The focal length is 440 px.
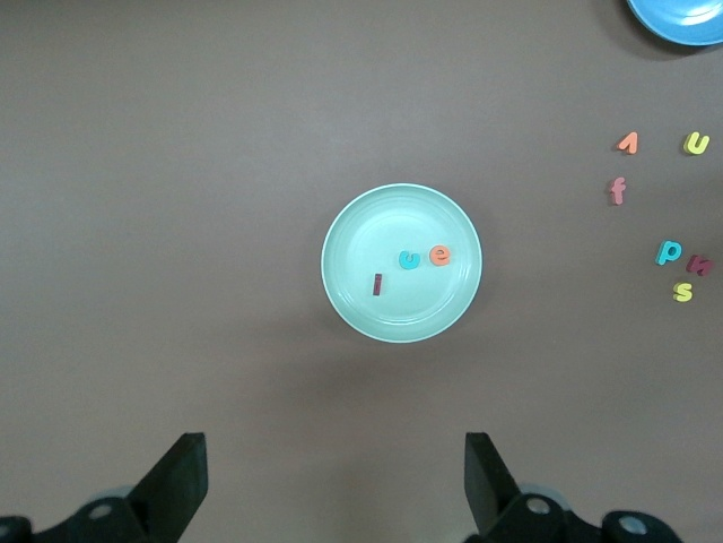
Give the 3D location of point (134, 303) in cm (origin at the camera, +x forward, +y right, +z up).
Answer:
(56.9, -30.1, -3.6)

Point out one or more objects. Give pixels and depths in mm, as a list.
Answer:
- green plate (353, 226): 546 mm

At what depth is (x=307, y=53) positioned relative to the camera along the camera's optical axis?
0.522m

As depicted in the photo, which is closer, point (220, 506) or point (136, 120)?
point (136, 120)

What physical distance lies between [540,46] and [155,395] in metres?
0.664

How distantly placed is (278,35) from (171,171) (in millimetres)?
210

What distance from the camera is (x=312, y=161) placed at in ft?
1.778

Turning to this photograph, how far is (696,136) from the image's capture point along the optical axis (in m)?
0.534

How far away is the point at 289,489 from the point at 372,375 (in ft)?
0.673

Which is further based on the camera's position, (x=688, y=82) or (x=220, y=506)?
(x=220, y=506)

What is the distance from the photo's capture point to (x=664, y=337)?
0.581 meters

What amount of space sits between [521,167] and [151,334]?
52.3 centimetres

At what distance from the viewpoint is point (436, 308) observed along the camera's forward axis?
563 millimetres

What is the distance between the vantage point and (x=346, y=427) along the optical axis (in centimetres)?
59.8

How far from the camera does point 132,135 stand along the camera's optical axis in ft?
1.757

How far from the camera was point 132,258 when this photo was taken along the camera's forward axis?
1.837ft

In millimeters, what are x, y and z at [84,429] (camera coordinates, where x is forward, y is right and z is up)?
(597, -387, -210)
